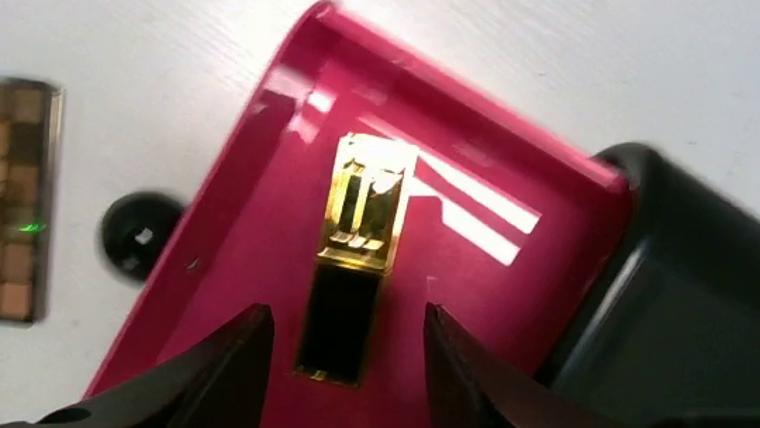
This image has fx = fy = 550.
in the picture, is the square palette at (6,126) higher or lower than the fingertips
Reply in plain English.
The square palette at (6,126) is higher in the picture.
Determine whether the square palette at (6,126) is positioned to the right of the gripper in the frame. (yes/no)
No.
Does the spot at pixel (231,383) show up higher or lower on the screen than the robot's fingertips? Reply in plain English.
The spot at pixel (231,383) is lower in the image.
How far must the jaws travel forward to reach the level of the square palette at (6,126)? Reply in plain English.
For the fingertips to be even with the square palette at (6,126), the arm must advance 147 mm.
